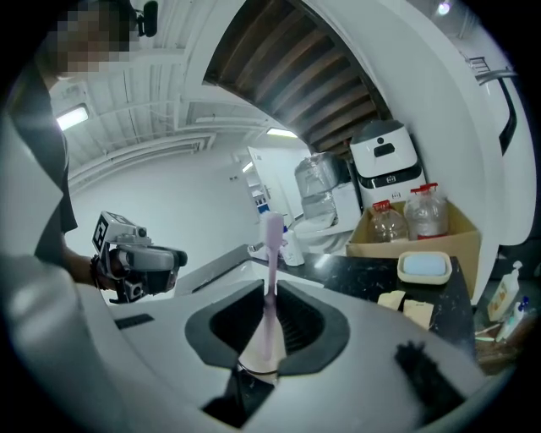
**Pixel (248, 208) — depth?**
That's 268 cm.

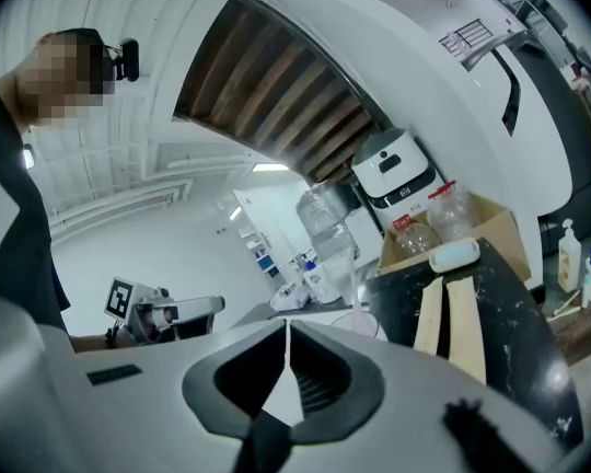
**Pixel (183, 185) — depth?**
That's 208 cm.

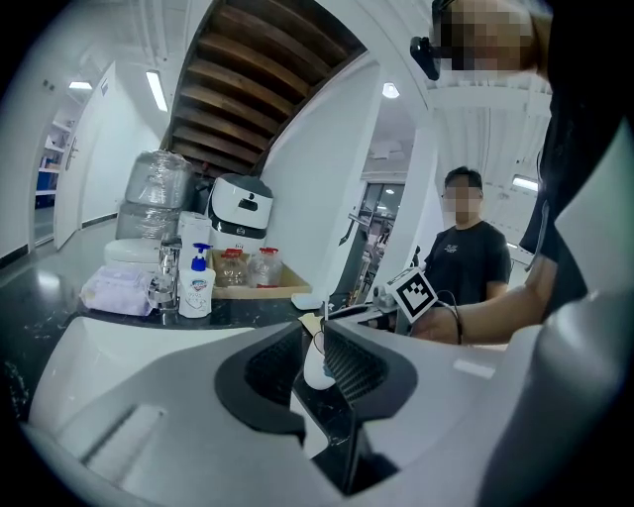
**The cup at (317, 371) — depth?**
That's 21 cm.

